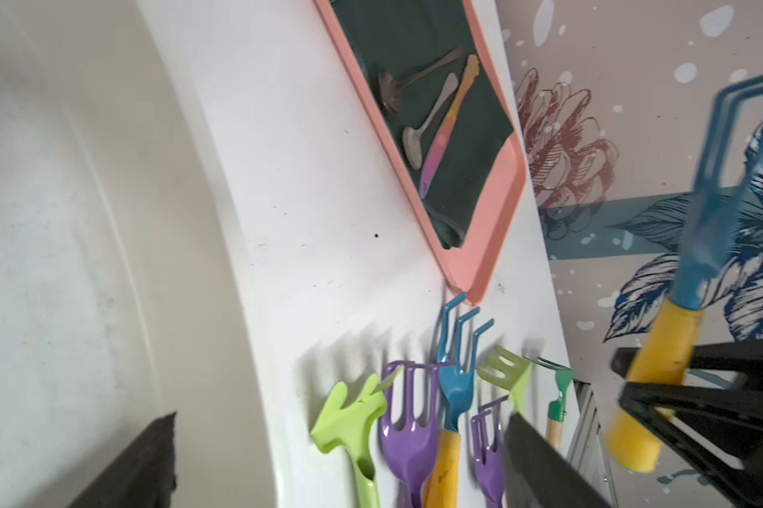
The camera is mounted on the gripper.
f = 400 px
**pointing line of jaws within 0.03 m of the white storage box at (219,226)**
no

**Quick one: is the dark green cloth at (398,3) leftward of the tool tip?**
no

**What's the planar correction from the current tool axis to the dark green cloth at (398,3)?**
right: 5.6 cm / up: 7.4 cm

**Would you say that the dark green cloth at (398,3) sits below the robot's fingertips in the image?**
no

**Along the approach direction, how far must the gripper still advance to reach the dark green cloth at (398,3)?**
35.7 cm

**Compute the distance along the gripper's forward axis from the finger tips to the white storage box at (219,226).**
5.9 cm

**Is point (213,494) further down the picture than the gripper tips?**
yes

